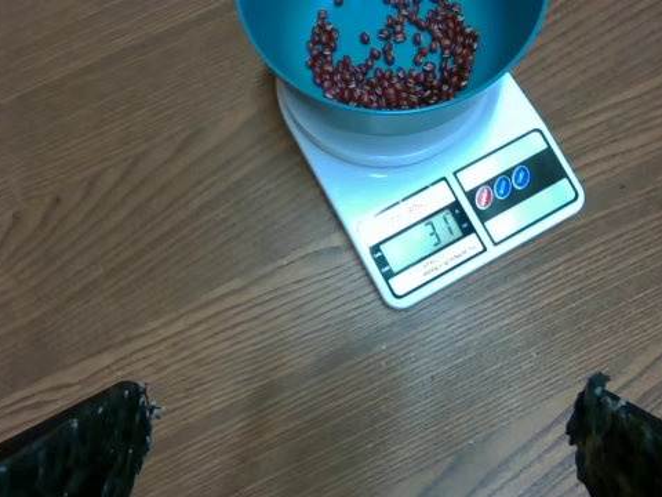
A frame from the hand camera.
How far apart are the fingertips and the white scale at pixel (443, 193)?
About 21.7 centimeters straight-line.
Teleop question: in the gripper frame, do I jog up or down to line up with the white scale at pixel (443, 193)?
Move down.
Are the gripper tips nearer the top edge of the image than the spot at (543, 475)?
Yes.
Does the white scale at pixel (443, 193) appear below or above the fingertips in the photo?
The white scale at pixel (443, 193) appears above the fingertips in the photo.
